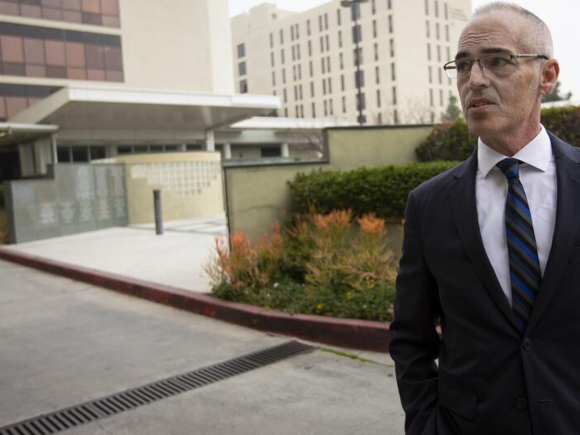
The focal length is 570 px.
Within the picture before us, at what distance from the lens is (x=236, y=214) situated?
8.92 metres

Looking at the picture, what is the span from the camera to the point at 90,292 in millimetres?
9470

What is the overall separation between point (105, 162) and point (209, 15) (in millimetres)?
37679

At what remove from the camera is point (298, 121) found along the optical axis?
46252 millimetres

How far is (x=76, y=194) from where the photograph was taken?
1865 centimetres

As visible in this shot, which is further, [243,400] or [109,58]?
[109,58]

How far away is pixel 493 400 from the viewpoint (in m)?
1.53

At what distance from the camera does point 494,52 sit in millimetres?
1599

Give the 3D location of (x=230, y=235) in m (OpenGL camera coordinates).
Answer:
(-0.86, -0.26, -8.56)

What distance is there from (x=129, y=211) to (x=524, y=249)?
20.0 meters

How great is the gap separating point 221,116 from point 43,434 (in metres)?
29.7

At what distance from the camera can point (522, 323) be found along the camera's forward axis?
1.51 m

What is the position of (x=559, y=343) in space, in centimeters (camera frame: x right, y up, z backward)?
(74, -35, -149)

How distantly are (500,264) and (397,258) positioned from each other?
229 inches

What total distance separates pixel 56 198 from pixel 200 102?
12.5 meters

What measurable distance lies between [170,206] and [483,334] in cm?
1985

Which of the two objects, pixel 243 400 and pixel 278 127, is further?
pixel 278 127

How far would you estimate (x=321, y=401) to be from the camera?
4367mm

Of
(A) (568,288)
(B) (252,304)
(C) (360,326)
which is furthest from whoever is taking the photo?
(B) (252,304)

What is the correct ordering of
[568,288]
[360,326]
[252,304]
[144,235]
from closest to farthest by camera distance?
[568,288]
[360,326]
[252,304]
[144,235]

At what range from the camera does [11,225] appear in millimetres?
16688

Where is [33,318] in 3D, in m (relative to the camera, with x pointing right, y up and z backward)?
(-3.33, -1.32, -7.96)

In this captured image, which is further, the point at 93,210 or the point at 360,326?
the point at 93,210
